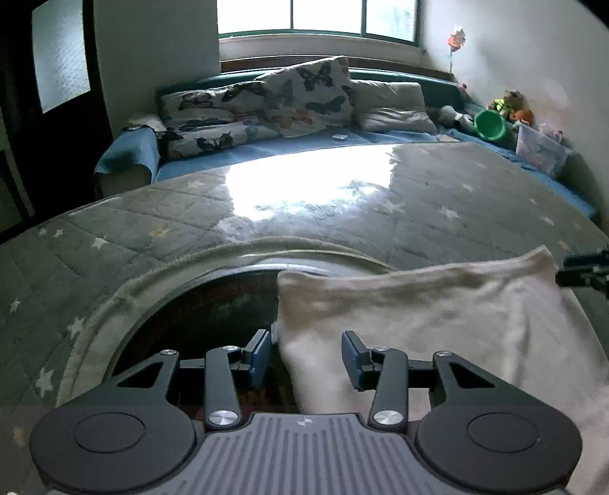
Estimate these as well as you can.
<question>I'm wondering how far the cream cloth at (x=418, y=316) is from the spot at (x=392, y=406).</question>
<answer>14.1 centimetres</answer>
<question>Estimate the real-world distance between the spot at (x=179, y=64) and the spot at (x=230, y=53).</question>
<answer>69.1 centimetres</answer>
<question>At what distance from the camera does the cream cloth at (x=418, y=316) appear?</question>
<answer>19.4 centimetres</answer>
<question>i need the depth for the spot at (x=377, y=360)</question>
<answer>10.4 centimetres</answer>
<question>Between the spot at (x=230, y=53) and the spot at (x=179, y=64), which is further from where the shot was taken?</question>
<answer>the spot at (x=230, y=53)</answer>
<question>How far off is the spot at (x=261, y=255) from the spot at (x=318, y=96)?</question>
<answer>158.2 centimetres</answer>
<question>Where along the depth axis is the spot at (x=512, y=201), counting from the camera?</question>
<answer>33.6 centimetres</answer>
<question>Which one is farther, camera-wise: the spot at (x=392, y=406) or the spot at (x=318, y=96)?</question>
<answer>the spot at (x=318, y=96)</answer>
